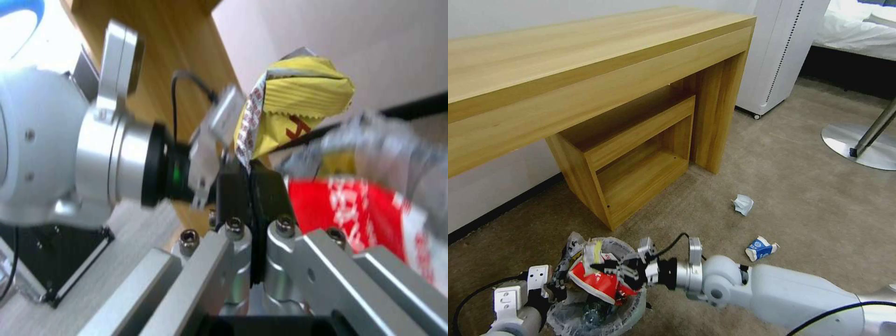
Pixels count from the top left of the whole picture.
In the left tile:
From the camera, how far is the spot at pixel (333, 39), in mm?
790
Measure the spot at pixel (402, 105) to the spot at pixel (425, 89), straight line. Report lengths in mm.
66
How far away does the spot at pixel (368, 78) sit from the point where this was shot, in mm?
781
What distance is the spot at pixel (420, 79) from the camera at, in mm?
704
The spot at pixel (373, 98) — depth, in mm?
796
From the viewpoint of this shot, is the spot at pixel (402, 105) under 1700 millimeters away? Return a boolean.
true
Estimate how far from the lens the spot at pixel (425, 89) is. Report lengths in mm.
705
